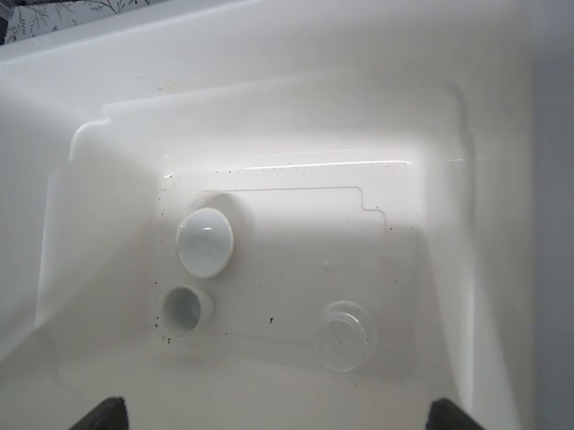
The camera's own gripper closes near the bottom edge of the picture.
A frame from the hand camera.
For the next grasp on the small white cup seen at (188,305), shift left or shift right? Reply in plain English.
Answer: Relative to my fingers, the small white cup seen at (188,305) is on my left.
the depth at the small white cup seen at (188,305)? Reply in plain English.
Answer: From the look of it, the small white cup seen at (188,305) is 295 mm from the camera.
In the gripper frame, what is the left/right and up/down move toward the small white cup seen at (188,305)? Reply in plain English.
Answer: To line the gripper up with the small white cup seen at (188,305) in its own frame, it should move 82 mm to the left and 97 mm down.
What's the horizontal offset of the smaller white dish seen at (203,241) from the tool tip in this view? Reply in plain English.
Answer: Measured sideways from the fingers, the position of the smaller white dish seen at (203,241) is 70 mm to the left.
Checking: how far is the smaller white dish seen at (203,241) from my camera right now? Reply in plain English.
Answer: From the lens, the smaller white dish seen at (203,241) is about 307 mm away.
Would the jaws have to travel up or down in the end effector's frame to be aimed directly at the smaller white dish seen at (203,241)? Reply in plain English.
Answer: For pointing at the smaller white dish seen at (203,241), the required vertical shift in the gripper's frame is down.
